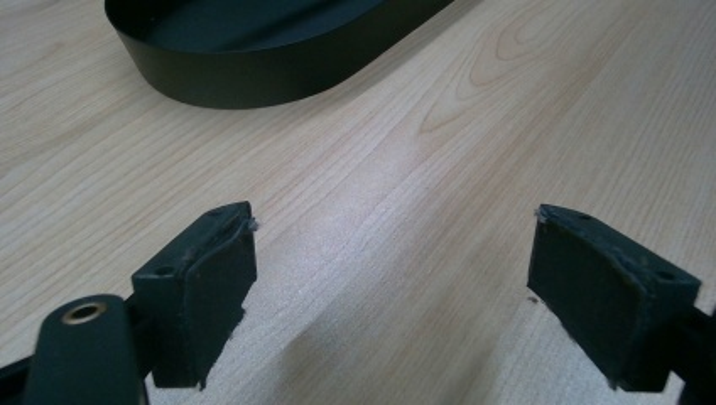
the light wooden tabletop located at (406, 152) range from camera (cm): 16.3
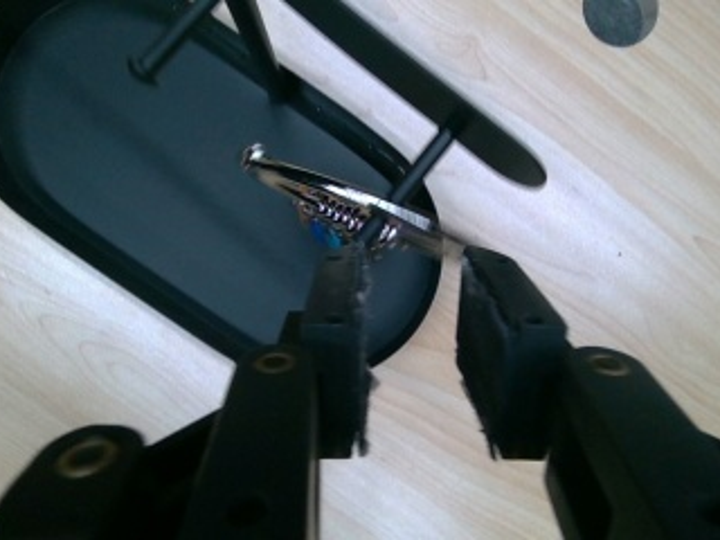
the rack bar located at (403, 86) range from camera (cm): 12.0
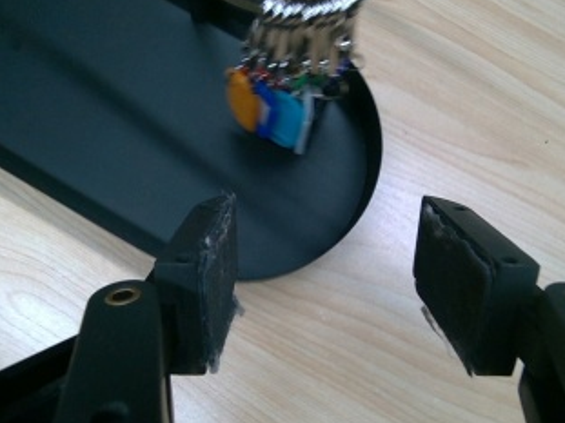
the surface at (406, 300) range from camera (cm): 22.5
